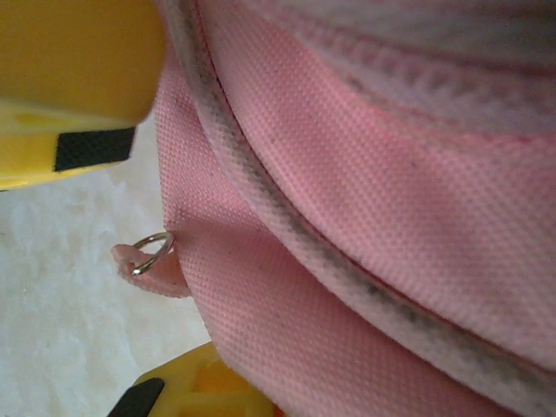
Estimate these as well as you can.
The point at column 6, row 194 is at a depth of 22 cm.
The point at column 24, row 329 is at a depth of 20 cm.
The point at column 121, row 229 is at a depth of 18 cm.
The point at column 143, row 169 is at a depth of 18 cm.
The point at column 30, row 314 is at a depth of 20 cm.
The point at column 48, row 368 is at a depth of 18 cm.
